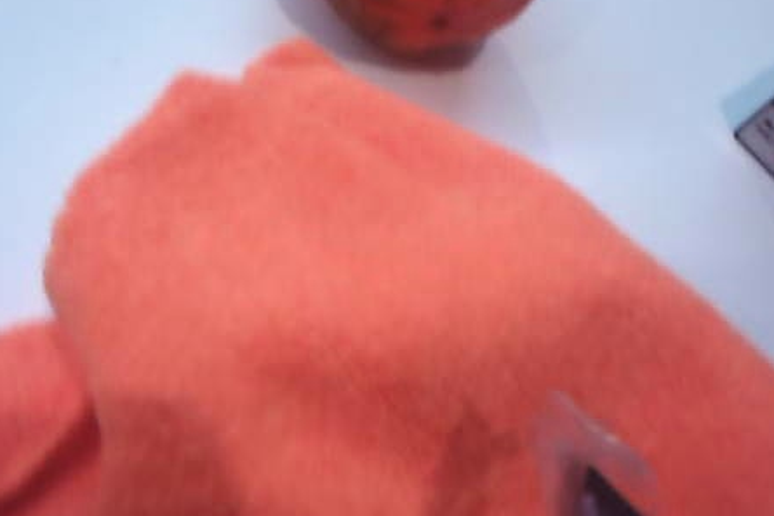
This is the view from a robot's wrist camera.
How far forward along the tool axis does the crumpled orange microfibre rag @ (427, 393) sit relative to the gripper's fingertips (cm)? Digits only.
2.9
Test item: indicate whether the crumpled orange microfibre rag @ (427, 393) is located left or right of the gripper.
right
